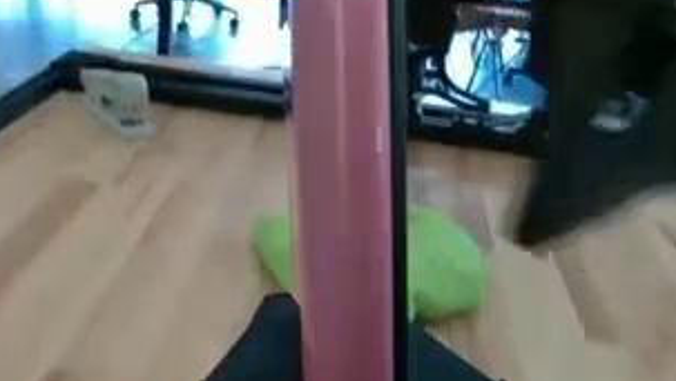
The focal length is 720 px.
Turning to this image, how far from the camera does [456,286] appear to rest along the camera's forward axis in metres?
0.463

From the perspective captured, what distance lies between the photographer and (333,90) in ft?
0.221

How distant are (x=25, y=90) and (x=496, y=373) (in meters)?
0.530

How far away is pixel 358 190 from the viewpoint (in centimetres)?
6.9

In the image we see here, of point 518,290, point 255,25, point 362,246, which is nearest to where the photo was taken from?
point 362,246

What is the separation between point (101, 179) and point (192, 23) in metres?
3.087

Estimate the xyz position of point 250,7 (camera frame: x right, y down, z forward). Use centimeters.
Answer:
(-45.3, -93.3, 370.6)

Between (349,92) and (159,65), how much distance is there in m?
0.779

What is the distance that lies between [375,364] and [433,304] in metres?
0.381

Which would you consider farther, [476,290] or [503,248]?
[503,248]

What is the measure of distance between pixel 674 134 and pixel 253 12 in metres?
3.652

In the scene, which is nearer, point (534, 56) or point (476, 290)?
point (534, 56)

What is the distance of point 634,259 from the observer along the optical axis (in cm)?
57.4

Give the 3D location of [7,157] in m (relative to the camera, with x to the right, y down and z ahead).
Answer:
(-0.284, -0.029, 0.598)

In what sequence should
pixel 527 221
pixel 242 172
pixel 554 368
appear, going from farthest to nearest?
pixel 242 172, pixel 554 368, pixel 527 221

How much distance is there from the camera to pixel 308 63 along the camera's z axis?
0.068 metres

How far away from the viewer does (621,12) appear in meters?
0.178

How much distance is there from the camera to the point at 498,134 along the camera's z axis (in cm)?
75.0

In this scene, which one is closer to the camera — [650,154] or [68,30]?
[650,154]

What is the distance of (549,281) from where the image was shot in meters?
0.530

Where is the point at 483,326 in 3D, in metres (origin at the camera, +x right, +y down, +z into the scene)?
(0.090, 0.086, 0.466)

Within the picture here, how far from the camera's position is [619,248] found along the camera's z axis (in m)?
0.586

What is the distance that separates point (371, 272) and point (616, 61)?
130 millimetres
